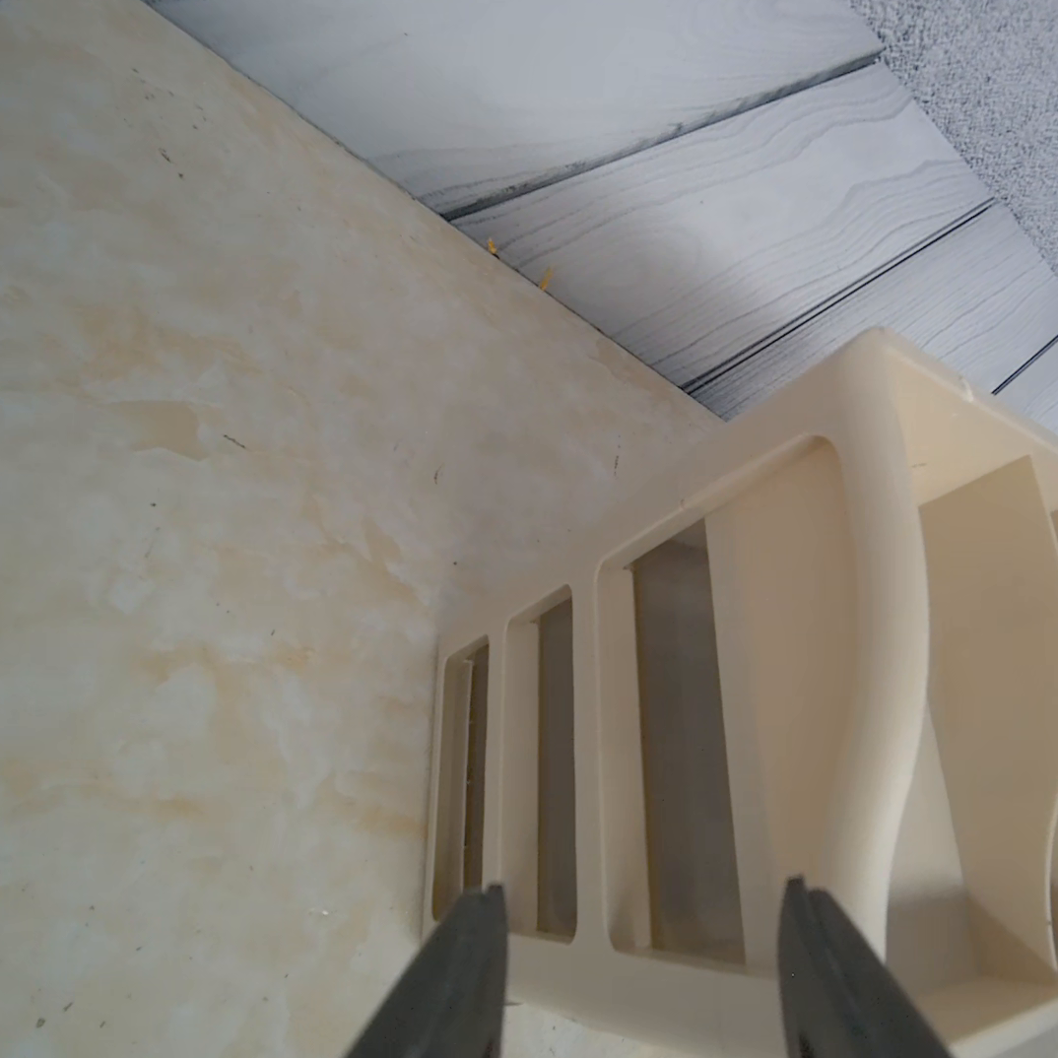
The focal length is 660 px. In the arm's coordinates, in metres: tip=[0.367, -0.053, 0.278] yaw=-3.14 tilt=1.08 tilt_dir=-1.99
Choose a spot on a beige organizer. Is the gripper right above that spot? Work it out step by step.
Beige organizer: at (855, 665)
Going straight down, the gripper lands at: (254, 896)
Gap right in the image ≈ 0.060 m
Gap up in the image ≈ 0.044 m
Image right, in the arm's axes = (cos(yaw), sin(yaw)) = (cos(-3.14), sin(-3.14)) = (-1.000, -0.002)
Image up, in the arm's axes = (-sin(yaw), cos(yaw)) = (0.002, -1.000)
Move = gap right × image right + gap up × image up = 0.060 × (-1.000, -0.002) + 0.044 × (0.002, -1.000) = (-0.060, -0.044) m
Target = tip + move = (0.367, -0.053) + (-0.060, -0.044) = (0.307, -0.097) m
Length of the move = √((-0.060)² + (-0.044)²) = 0.074 m
Lined up (within 0.02 m)? 0.074 ≥ 0.02, so no
